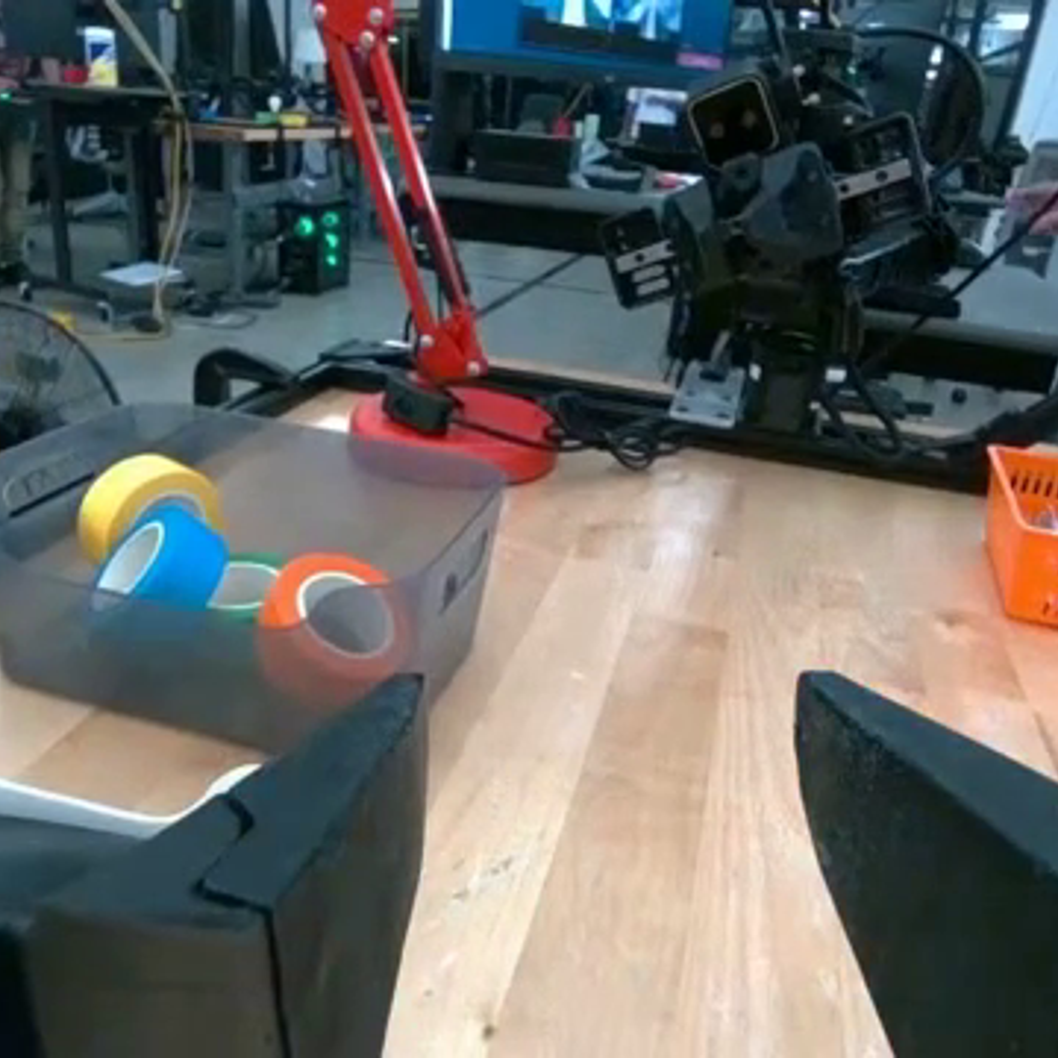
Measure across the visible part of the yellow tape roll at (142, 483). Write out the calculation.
True size ≈ 6.0 cm
Edge pixels: (76, 520), (210, 485)
Apparent size = √((210 − 76)² + (520 − 485)²) = 138 px
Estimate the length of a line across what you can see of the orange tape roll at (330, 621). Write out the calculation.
True size ≈ 5.1 cm
Edge pixels: (260, 630), (409, 630)
Apparent size = 409 − 260 = 149 px
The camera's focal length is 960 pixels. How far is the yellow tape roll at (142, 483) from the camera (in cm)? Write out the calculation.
Depth = focal length × true size ÷ apparent size = 960 × 6.0 ÷ 138 = 41.7 cm
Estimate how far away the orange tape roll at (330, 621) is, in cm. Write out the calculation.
Depth = focal length × true size ÷ apparent size = 960 × 5.1 ÷ 149 = 32.9 cm
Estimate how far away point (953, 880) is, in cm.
7.3
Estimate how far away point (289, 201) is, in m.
4.75
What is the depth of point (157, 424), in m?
0.46
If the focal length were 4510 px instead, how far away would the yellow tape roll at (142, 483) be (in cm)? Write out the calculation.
Depth = focal length × true size ÷ apparent size = 4510 × 6.0 ÷ 138 = 196.1 cm
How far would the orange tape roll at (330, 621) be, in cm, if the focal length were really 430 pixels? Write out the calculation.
Depth = focal length × true size ÷ apparent size = 430 × 5.1 ÷ 149 = 14.7 cm
